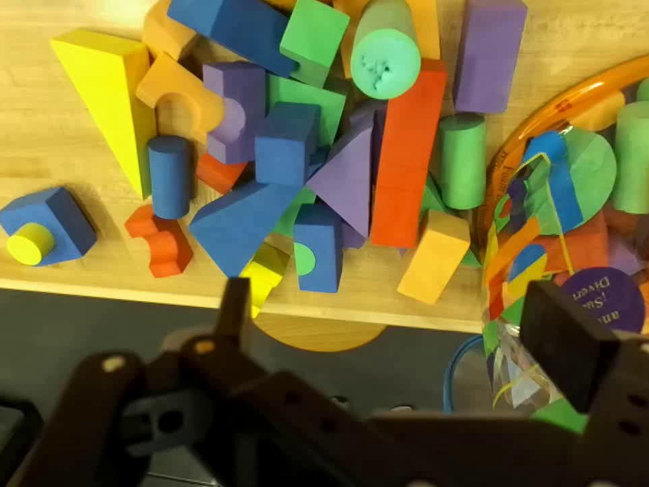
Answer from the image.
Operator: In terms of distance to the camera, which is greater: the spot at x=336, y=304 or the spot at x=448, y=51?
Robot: the spot at x=336, y=304
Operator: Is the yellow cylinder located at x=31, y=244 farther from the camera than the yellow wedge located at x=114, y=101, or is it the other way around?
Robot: the yellow cylinder
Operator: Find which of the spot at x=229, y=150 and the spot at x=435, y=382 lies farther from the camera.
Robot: the spot at x=435, y=382
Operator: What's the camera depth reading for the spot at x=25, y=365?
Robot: 2.467 meters
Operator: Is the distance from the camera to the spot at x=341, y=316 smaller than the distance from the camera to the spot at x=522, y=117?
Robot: nope
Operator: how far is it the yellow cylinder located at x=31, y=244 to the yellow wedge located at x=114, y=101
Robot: 0.200 meters
